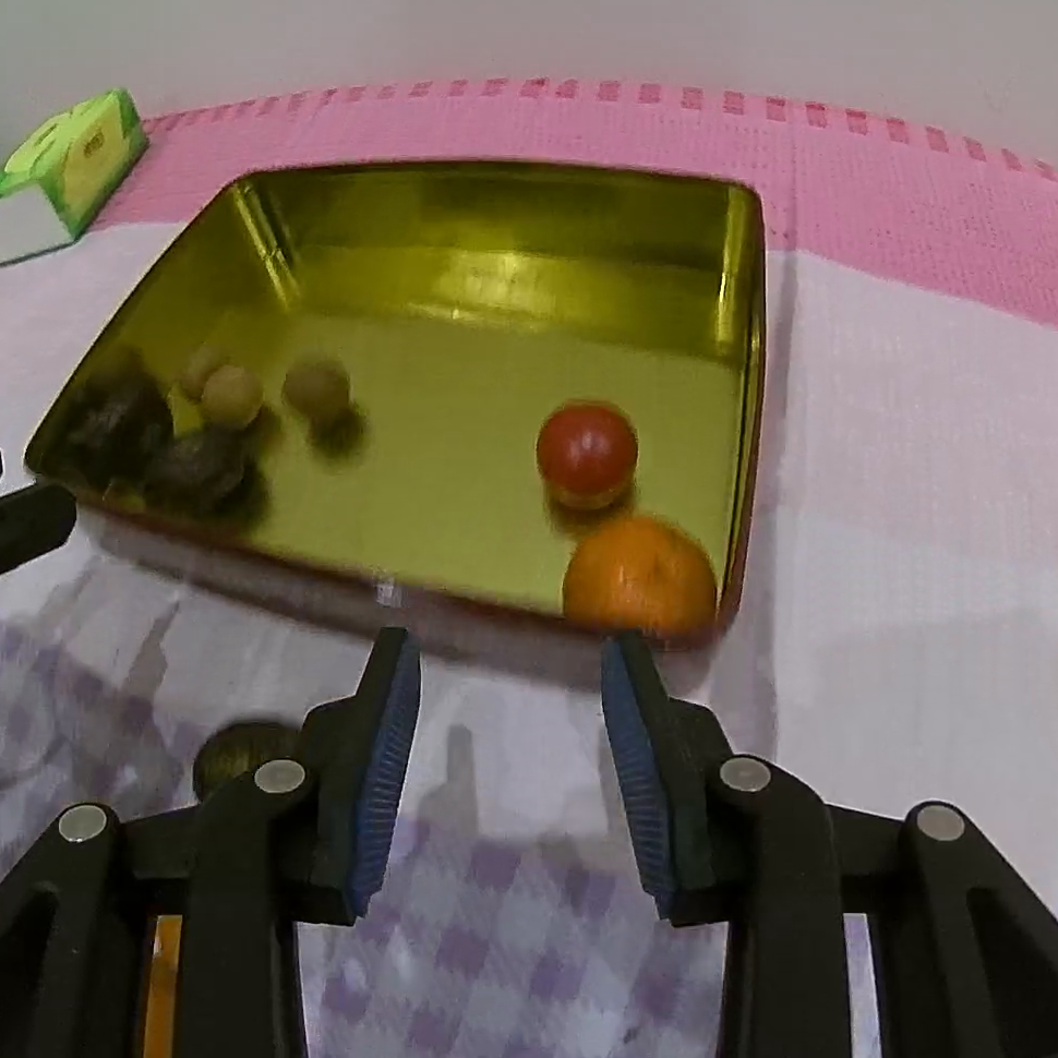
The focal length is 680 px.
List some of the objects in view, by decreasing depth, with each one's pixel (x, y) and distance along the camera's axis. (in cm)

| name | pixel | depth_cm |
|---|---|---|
| gold metal tray | [463, 304] | 27.3 |
| small brown round fruit | [208, 357] | 24.9 |
| small brown round fruit | [319, 388] | 24.0 |
| small brown round fruit | [230, 397] | 23.8 |
| dark wrinkled fruit | [122, 423] | 21.4 |
| dark wrinkled fruit | [199, 472] | 21.4 |
| red tomato | [587, 451] | 19.5 |
| orange object | [644, 573] | 16.1 |
| dark green round object | [238, 749] | 16.0 |

